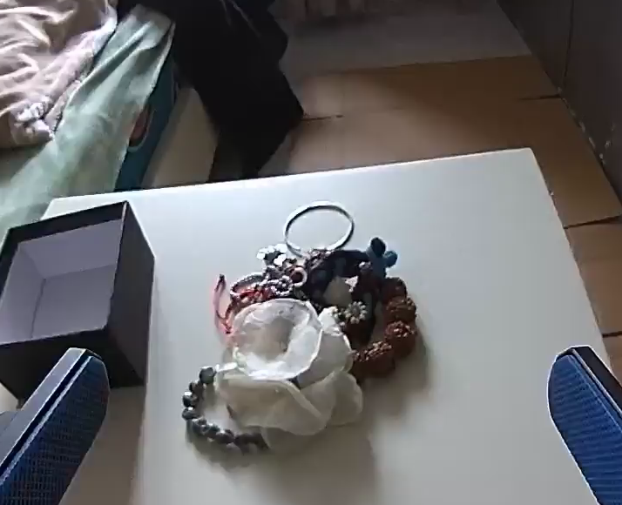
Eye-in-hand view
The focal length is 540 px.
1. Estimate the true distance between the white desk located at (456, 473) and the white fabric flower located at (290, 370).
Approximately 102 millimetres.
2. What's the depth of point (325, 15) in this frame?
Approximately 1645 millimetres.
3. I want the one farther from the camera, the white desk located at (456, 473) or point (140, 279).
Point (140, 279).
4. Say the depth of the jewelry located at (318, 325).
Approximately 285 millimetres.
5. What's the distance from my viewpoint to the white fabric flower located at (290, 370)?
Approximately 277 millimetres.
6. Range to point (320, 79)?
Approximately 1453 millimetres.
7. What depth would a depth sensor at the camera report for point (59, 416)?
Approximately 88 millimetres.
